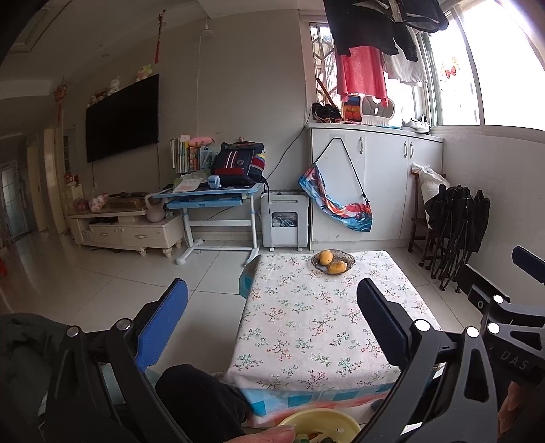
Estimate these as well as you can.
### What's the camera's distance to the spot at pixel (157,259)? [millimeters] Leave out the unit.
1628

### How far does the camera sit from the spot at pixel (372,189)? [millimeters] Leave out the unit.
1486

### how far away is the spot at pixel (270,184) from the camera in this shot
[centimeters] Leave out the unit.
177.7

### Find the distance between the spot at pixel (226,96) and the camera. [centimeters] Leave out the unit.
153.6

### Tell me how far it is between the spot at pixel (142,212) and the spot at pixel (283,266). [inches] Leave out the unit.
56.8

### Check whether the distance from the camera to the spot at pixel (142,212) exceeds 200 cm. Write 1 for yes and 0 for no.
0

